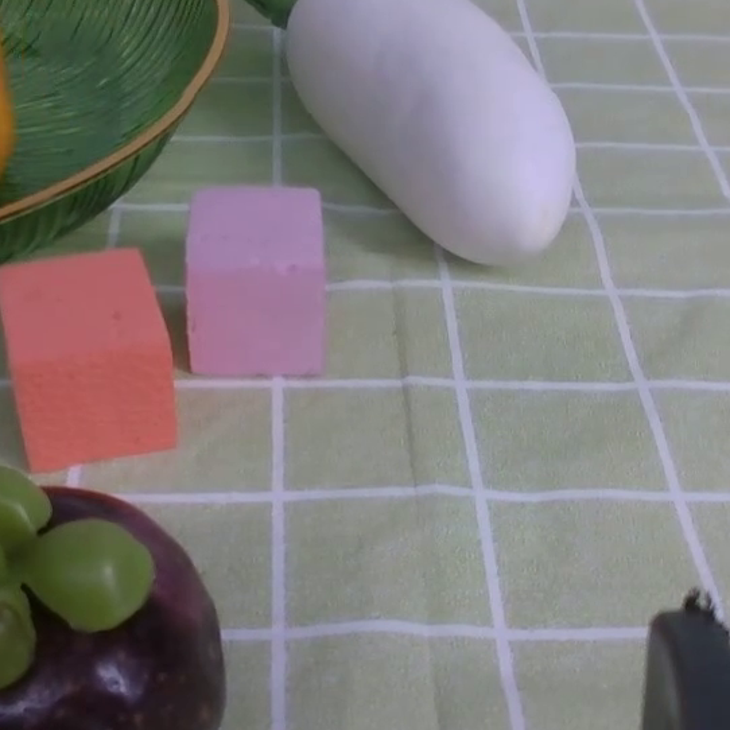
What are the camera-frame x, y, z coordinates of the mangosteen, in cm? The axes are x right, y forward, z up. (-4.9, 18.9, -4.1)
